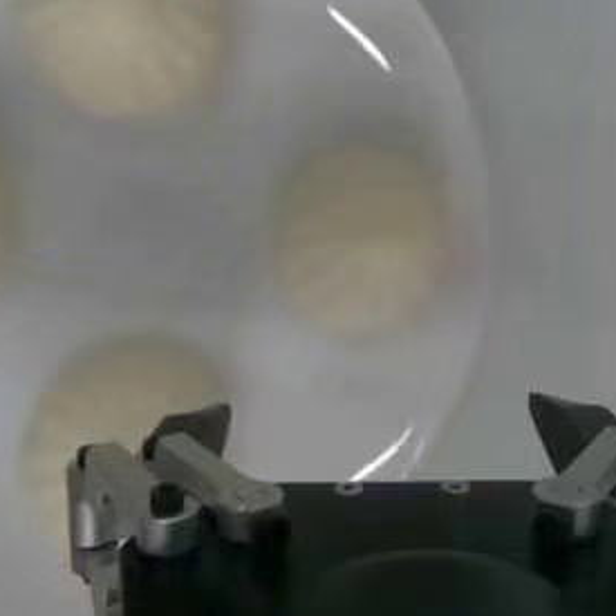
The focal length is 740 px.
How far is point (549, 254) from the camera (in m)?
0.38
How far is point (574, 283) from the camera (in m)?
0.39
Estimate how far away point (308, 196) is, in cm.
32.6
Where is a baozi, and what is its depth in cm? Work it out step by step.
Position in the image: (366, 231)
Opposite edges: (352, 341), (370, 149)
Apparent size = √((370 - 352)² + (341 - 149)²) = 193 px
Physical size ≈ 8.7 cm
Distance = focal length × physical size / apparent size = 740 × 8.7 / 193 = 33.4 cm
